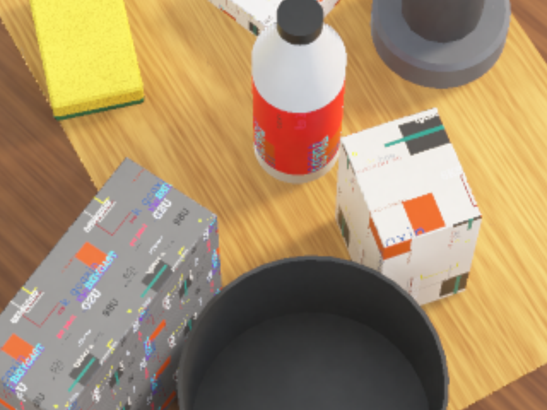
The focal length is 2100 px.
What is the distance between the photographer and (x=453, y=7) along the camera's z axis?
4.683ft

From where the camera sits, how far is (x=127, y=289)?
1220 mm

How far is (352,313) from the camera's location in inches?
55.79

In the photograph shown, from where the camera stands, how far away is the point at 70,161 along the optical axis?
4.858ft

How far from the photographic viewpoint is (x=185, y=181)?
1472mm

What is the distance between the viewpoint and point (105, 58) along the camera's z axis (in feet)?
4.862
